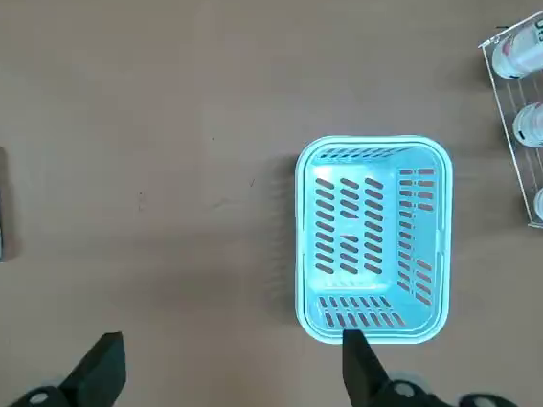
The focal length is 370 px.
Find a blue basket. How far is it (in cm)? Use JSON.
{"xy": [373, 194], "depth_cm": 62.6}
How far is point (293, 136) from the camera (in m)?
0.624
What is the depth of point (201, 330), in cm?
65.5
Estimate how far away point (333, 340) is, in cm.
49.7
